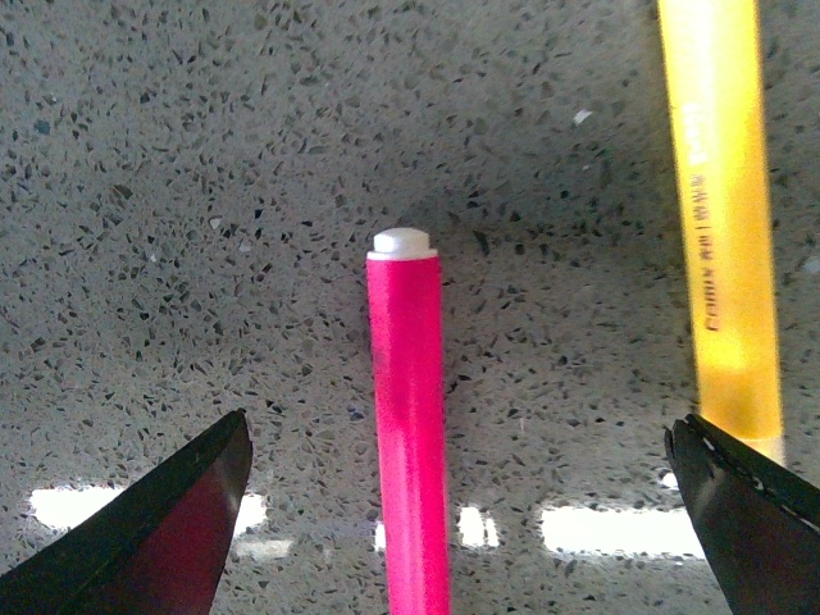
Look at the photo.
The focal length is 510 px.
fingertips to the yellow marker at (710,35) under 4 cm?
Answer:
no
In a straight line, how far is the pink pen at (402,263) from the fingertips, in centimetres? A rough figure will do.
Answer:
4 cm
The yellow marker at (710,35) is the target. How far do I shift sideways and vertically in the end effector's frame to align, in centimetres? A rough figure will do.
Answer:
4 cm right, 7 cm up
